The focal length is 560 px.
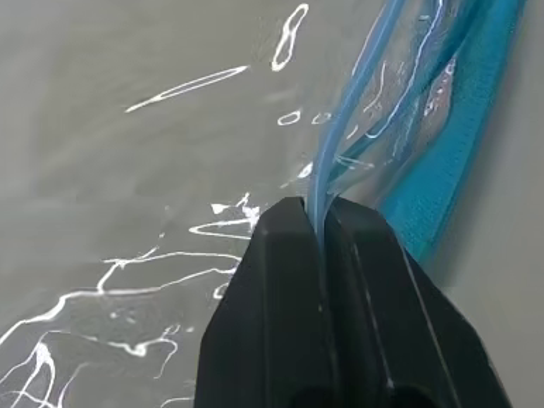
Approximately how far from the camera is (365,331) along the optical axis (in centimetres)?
6.4

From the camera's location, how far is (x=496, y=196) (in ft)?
0.396

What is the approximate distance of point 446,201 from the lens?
12.3 centimetres

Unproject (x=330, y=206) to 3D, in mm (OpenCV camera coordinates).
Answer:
(9, 0, 88)

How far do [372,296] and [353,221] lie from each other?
15mm

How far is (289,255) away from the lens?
7.3 centimetres

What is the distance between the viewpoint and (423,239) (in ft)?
0.395

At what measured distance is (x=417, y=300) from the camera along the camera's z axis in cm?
6.7

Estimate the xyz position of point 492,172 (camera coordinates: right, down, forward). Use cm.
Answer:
(4.8, -0.7, 12.3)

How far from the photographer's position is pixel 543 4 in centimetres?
13.7

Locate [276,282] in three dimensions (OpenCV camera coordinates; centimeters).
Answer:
(0.1, 1.0, 6.9)

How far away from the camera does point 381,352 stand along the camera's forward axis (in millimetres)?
61

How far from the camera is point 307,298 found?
0.219ft
